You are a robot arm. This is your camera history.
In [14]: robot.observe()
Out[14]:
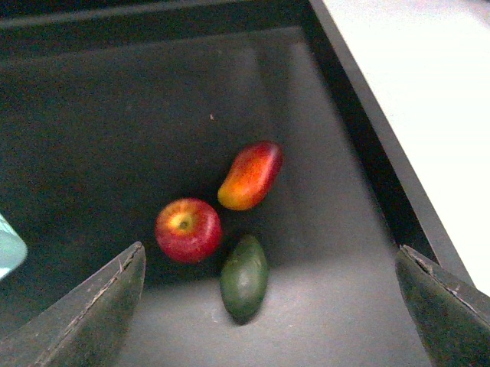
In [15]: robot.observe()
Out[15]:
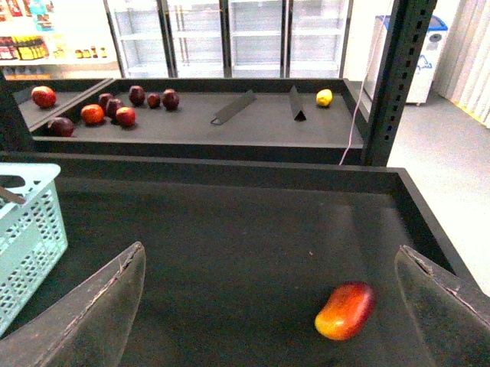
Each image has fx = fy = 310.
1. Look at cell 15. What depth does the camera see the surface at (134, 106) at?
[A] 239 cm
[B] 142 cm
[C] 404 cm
[B] 142 cm
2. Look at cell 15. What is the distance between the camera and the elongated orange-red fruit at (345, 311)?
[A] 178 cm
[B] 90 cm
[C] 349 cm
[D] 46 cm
[D] 46 cm
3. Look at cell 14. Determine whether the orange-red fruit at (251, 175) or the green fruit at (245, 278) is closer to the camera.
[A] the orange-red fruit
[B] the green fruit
[B] the green fruit
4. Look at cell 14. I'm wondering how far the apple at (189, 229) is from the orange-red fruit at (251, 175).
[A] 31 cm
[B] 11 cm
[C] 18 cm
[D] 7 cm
[B] 11 cm
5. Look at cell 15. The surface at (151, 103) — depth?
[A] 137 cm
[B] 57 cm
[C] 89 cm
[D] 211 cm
[A] 137 cm
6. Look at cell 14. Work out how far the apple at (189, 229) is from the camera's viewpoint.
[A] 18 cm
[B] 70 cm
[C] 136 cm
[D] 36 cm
[D] 36 cm
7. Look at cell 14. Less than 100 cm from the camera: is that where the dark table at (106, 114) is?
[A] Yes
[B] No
[A] Yes
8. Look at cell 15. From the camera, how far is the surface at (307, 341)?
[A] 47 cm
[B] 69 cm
[A] 47 cm
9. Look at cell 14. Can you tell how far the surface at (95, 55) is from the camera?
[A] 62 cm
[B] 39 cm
[A] 62 cm
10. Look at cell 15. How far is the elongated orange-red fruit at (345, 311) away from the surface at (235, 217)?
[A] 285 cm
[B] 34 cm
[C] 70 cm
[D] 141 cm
[B] 34 cm
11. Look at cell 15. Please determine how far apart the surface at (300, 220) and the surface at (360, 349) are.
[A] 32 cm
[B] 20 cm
[A] 32 cm
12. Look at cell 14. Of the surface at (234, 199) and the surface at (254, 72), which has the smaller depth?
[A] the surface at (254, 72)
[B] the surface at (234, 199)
[B] the surface at (234, 199)
